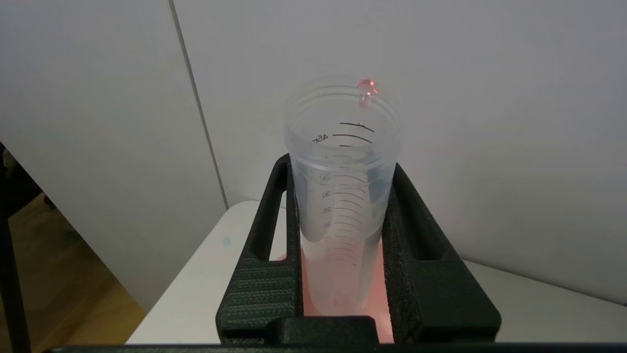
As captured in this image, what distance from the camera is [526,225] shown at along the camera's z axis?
0.259 metres

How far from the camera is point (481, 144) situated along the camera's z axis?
22.6 centimetres

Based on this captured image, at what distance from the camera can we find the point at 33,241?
1.312 m

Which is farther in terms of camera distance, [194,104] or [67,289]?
[67,289]

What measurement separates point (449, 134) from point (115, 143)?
0.377 metres

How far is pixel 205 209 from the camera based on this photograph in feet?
1.372

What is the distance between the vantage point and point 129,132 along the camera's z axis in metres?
0.361

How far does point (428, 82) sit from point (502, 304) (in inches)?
8.10

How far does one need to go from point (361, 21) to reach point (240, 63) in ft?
0.334

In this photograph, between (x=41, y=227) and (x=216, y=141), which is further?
(x=41, y=227)

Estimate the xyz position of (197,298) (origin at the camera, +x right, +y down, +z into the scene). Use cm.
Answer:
(-10.5, 11.5, 29.1)

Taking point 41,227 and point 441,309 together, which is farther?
point 41,227

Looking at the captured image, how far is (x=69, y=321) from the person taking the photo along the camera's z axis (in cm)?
106.7

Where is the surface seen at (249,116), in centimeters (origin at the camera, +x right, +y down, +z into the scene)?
(-5.4, -5.1, 28.3)

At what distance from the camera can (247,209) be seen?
36.1 cm

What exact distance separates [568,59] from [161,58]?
0.292m

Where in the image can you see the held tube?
[343,229]

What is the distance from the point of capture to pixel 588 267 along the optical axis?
26.5cm
